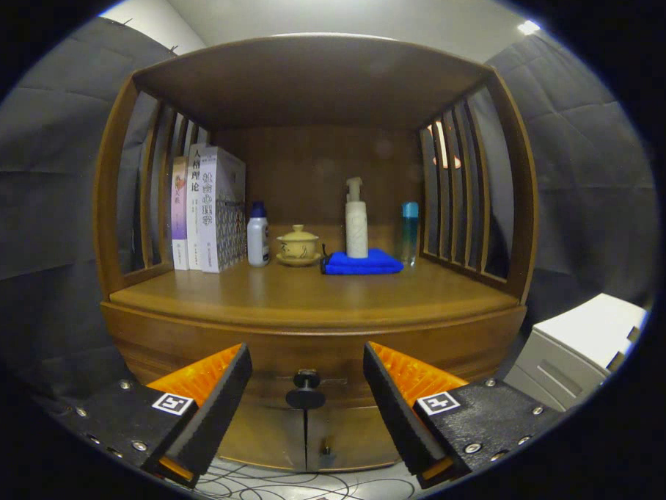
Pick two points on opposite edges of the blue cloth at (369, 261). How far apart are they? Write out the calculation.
Real size ≈ 12.1 cm
Edge pixels: (328, 261), (397, 261)
Apparent size = 397 − 328 = 69 px
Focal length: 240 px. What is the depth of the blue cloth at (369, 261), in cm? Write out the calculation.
Depth = focal length × real size / apparent size = 240 × 12.1 / 69 = 42.1 cm
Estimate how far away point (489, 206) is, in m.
0.281
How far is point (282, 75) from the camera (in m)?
0.286
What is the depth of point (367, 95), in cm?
34.6
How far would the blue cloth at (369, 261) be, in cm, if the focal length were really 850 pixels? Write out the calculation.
Depth = focal length × real size / apparent size = 850 × 12.1 / 69 = 149.1 cm
